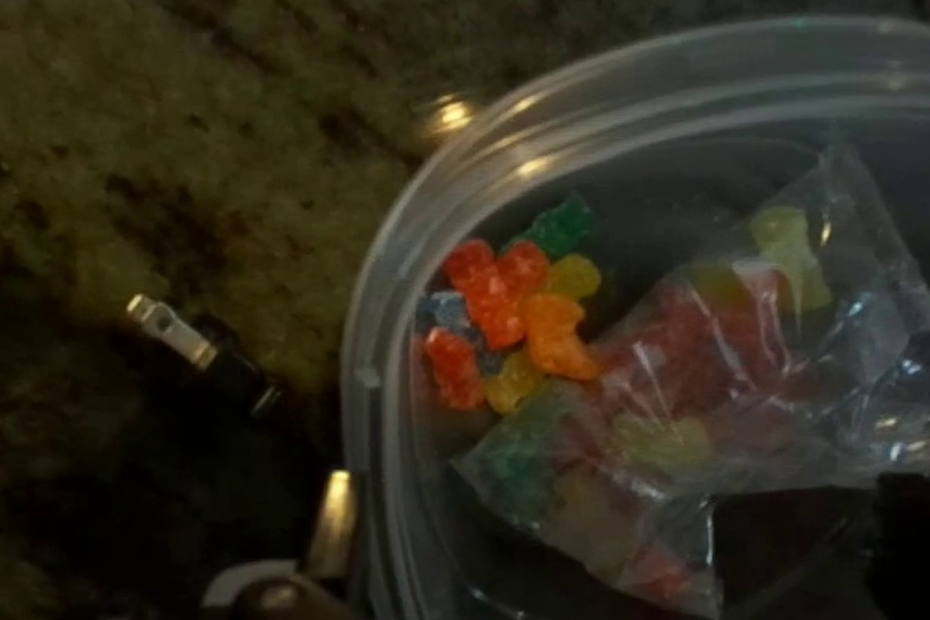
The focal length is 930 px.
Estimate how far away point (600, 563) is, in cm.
24.2
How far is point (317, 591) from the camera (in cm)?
11.8
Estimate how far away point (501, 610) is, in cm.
26.5
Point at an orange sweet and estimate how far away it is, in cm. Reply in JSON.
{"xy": [556, 337], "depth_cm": 23.5}
